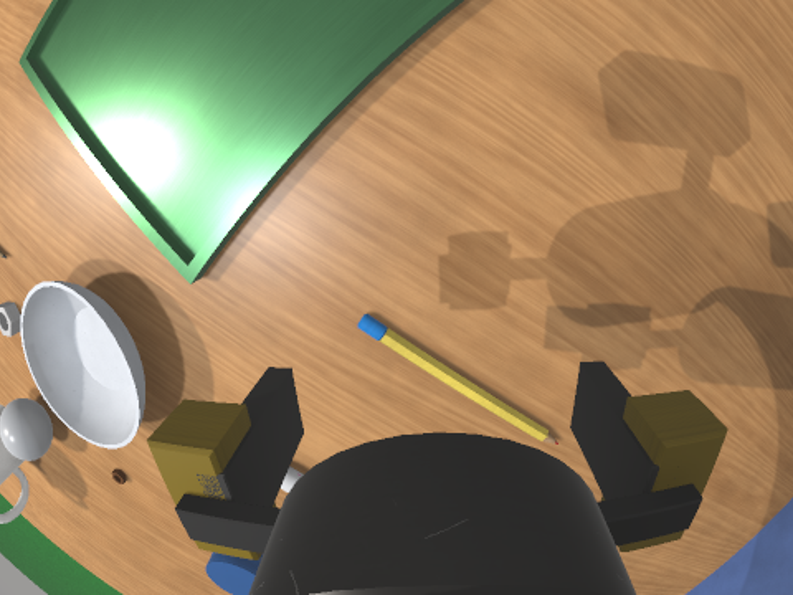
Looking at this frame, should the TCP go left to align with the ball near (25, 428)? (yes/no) Yes.
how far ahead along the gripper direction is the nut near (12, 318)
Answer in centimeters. 9.4 centimeters in the pointing direction.
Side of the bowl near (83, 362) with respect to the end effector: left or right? Left.
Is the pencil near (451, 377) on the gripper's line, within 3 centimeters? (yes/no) No.
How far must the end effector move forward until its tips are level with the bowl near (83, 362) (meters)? Approx. 0.099 meters.
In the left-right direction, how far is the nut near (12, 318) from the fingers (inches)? Just about 13.7 inches left.
